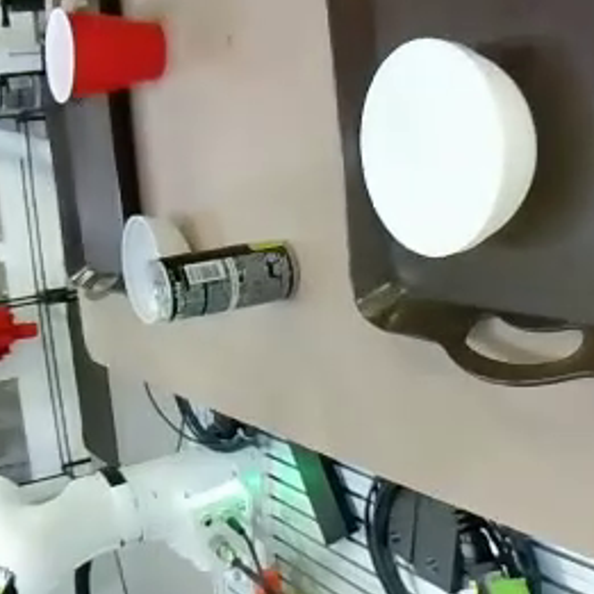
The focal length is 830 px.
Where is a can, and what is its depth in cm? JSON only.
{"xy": [210, 283], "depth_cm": 62.7}
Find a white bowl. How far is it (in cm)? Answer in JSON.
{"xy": [447, 130], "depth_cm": 39.1}
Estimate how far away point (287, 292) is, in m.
0.669
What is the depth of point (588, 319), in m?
0.405
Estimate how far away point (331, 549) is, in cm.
99.8
